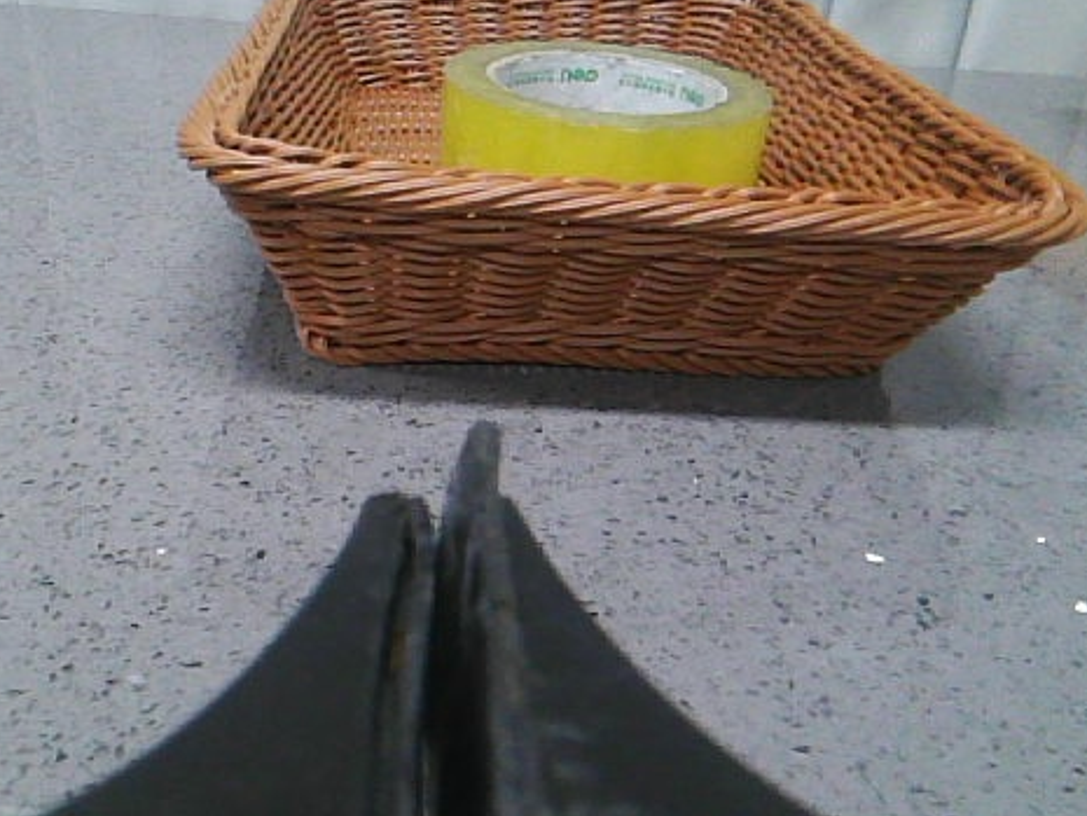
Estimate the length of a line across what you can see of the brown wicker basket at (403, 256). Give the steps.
Actual size ≈ 23.2 cm
Edges: (185, 157), (1068, 181)
Size in pixels = √((1068 − 185)² + (181 − 157)²) = 883 px
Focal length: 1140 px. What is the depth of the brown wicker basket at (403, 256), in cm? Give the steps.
Distance from the camera = focal length × actual size / size in pixels = 1140 × 23.2 / 883 = 30.0 cm
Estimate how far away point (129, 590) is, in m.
0.233
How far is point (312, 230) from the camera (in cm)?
28.5
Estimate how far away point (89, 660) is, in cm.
21.5
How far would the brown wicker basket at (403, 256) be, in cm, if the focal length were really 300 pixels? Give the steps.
Distance from the camera = focal length × actual size / size in pixels = 300 × 23.2 / 883 = 7.9 cm
